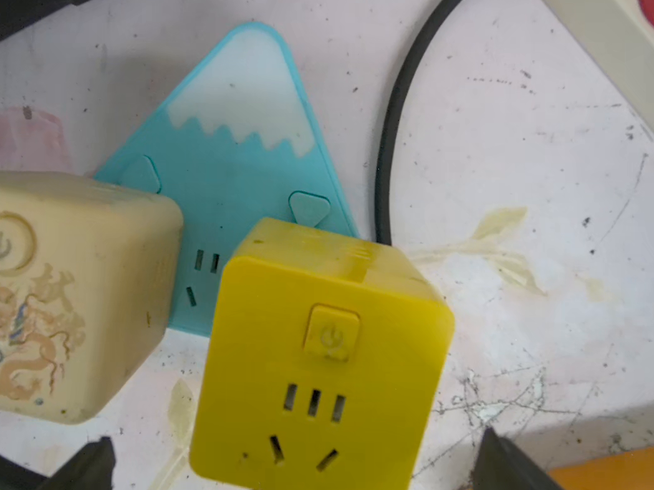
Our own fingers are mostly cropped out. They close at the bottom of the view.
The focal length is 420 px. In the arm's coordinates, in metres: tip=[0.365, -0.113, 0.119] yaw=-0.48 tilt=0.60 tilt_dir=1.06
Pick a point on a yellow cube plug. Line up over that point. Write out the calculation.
Yellow cube plug: pixel (322, 369)
Going straight down, the gripper lands at: (296, 443)
Error right in the picture ≈ 0.006 m
Error up in the picture ≈ 0.018 m
Picture right, in the arm's axes = (cos(yaw), sin(yaw)) = (cos(-0.48), sin(-0.48)) = (0.887, -0.462)
Picture up, in the arm's axes = (-sin(yaw), cos(yaw)) = (0.462, 0.887)
Move = error right × picture right + error up × picture up = 0.006 × (0.887, -0.462) + 0.018 × (0.462, 0.887) = (0.014, 0.013) m
Goal = tip + move = (0.365, -0.113) + (0.014, 0.013) = (0.379, -0.100) m
Distance to move = √(0.014² + 0.013²) = 0.019 m
Lined up before moving (within 0.02 m)? 0.019 < 0.02, so yes
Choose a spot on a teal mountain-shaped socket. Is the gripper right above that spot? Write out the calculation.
Teal mountain-shaped socket: pixel (244, 121)
Going straight down, the gripper lands at: (296, 443)
Error right in the picture ≈ -0.019 m
Error up in the picture ≈ 0.095 m
Picture right, in the arm's axes = (cos(yaw), sin(yaw)) = (cos(-0.48), sin(-0.48)) = (0.887, -0.462)
Picture up, in the arm's axes = (-sin(yaw), cos(yaw)) = (0.462, 0.887)
Move = error right × picture right + error up × picture up = -0.019 × (0.887, -0.462) + 0.095 × (0.462, 0.887) = (0.027, 0.093) m
Goal = tip + move = (0.365, -0.113) + (0.027, 0.093) = (0.392, -0.020) m
Distance to move = √(0.027² + 0.093²) = 0.097 m
Lined up (within 0.02 m)? 0.097 ≥ 0.02, so no
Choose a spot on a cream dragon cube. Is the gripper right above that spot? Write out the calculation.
Cream dragon cube: pixel (32, 297)
Going straight down, the gripper lands at: (296, 443)
Error right in the picture ≈ -0.067 m
Error up in the picture ≈ 0.035 m
Picture right, in the arm's axes = (cos(yaw), sin(yaw)) = (cos(-0.48), sin(-0.48)) = (0.887, -0.462)
Picture up, in the arm's axes = (-sin(yaw), cos(yaw)) = (0.462, 0.887)
Move = error right × picture right + error up × picture up = -0.067 × (0.887, -0.462) + 0.035 × (0.462, 0.887) = (-0.043, 0.062) m
Goal = tip + move = (0.365, -0.113) + (-0.043, 0.062) = (0.322, -0.051) m
Distance to move = √((-0.043)² + 0.062²) = 0.075 m
Lined up (within 0.02 m)? 0.075 ≥ 0.02, so no
